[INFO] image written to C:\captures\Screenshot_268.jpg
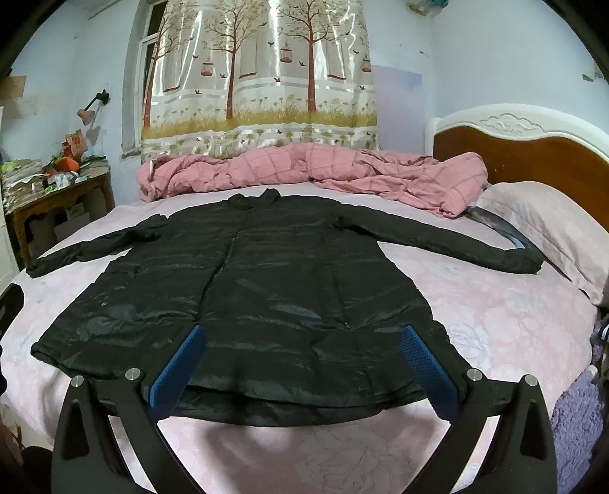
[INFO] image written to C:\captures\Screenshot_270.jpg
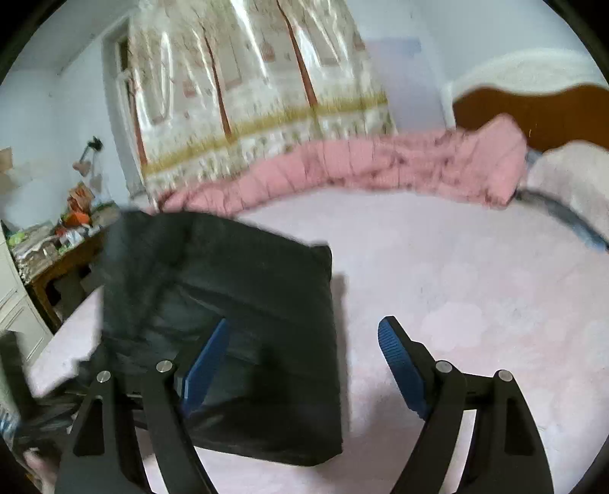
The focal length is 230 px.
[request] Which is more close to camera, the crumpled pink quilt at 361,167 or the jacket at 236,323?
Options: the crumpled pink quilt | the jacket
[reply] the jacket
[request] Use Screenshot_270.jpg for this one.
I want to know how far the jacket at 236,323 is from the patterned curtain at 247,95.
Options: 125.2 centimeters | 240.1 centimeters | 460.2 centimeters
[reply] 125.2 centimeters
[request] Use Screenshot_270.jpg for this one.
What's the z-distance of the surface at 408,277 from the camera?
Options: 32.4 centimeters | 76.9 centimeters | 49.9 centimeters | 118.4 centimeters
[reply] 32.4 centimeters
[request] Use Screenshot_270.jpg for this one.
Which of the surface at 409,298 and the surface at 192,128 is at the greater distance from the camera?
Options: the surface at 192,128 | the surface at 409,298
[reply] the surface at 192,128
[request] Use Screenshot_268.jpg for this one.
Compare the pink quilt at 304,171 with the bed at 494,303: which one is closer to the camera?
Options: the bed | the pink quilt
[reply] the bed
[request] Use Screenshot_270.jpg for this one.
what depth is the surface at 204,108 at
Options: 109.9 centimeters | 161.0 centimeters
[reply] 109.9 centimeters
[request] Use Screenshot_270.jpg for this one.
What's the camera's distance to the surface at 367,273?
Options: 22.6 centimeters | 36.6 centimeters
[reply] 36.6 centimeters
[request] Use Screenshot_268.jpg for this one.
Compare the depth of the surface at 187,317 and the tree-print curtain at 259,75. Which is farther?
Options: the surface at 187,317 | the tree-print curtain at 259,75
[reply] the tree-print curtain at 259,75
